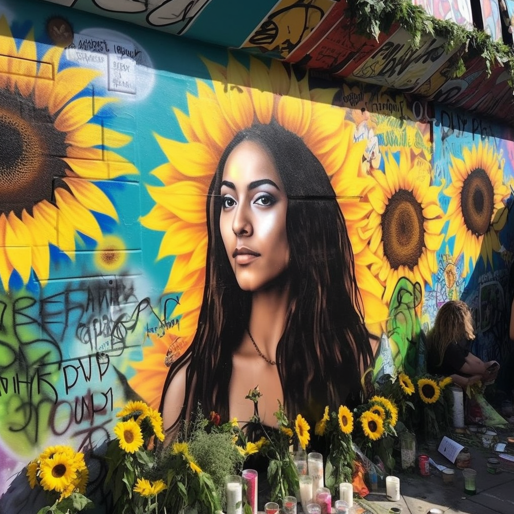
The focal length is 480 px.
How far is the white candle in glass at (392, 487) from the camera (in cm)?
434.0
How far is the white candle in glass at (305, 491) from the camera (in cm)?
405.5
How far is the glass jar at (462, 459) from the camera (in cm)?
498.8
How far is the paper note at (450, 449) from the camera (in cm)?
514.1
